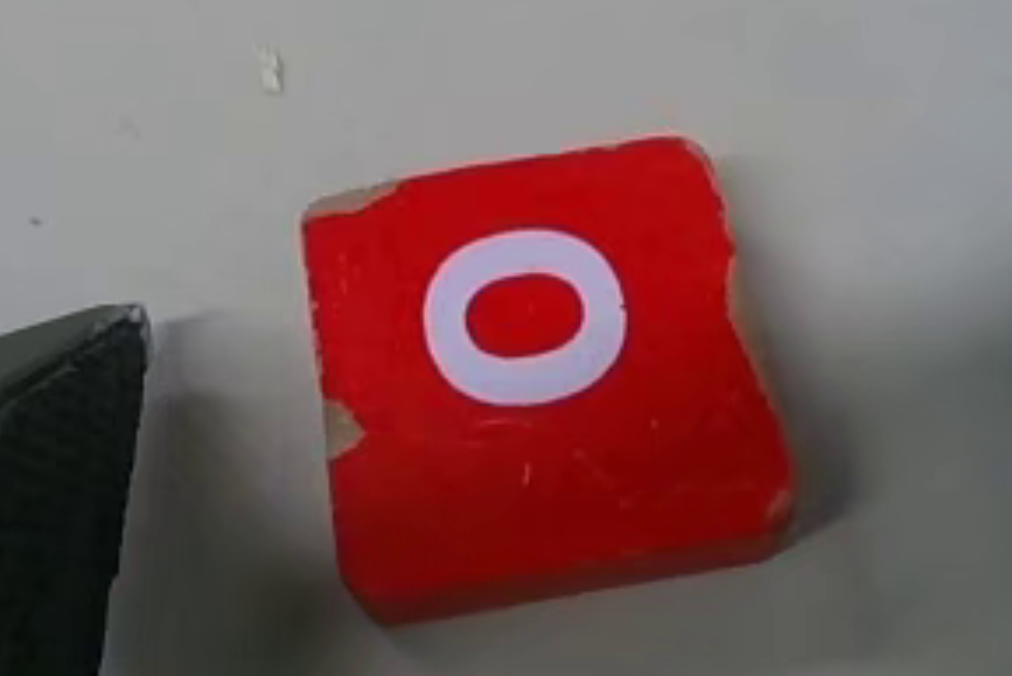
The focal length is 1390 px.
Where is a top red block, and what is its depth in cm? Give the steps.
Pixel: (548, 404)
Edges: (503, 164), (578, 588)
Size in pixels = √((578 − 503)² + (588 − 164)²) = 431 px
Real size ≈ 3.3 cm
Depth = focal length × real size ÷ size in pixels = 1390 × 3.3 ÷ 431 = 10.6 cm
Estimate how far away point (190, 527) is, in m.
0.11
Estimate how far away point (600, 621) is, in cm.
10.3
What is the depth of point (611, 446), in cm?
10.0
